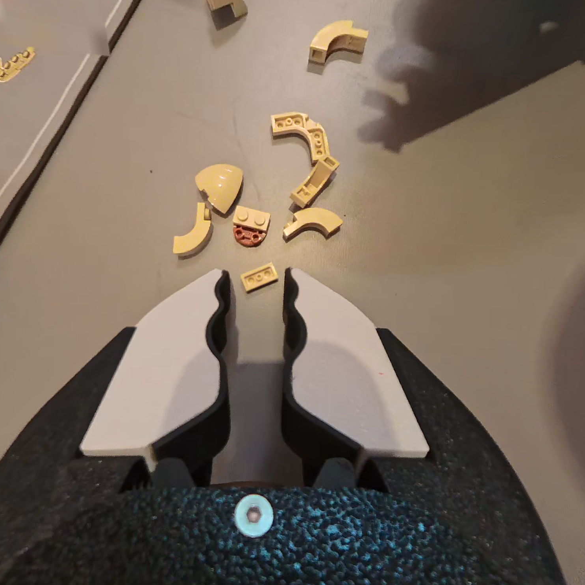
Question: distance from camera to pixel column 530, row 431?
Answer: About 151 millimeters.

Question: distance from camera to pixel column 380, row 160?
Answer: About 156 millimeters.

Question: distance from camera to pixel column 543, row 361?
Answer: About 154 millimeters.

